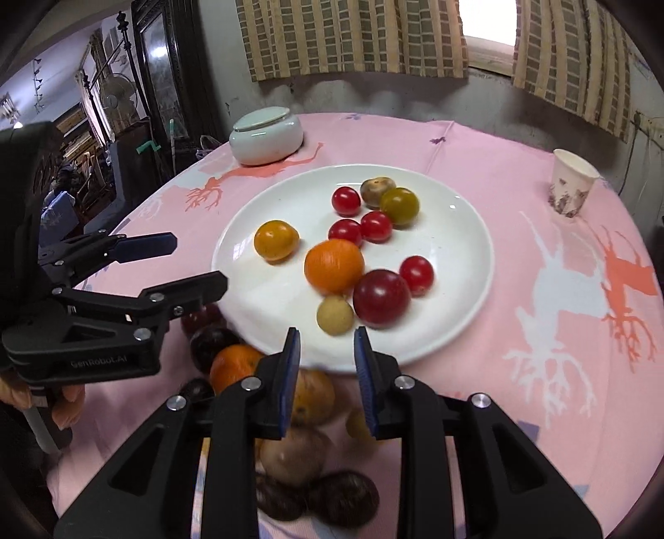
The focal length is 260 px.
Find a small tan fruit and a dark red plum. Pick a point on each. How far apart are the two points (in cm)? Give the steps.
Small tan fruit: at (335, 315), depth: about 17.0 cm
Dark red plum: at (382, 297), depth: about 16.3 cm
Difference in the image plane: about 3.3 cm
Depth difference = 17.0 - 16.3 = 0.7 cm
Distance = sqrt(difference in the image plane^2 + depth difference^2) = sqrt(3.3^2 + 0.7^2) = 3.4 cm
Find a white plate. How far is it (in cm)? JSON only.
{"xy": [257, 299], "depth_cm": 21.7}
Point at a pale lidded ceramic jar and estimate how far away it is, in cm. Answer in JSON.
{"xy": [266, 135], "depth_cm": 37.5}
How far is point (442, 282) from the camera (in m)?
0.203
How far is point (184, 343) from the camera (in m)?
0.206
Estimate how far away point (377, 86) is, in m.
0.793
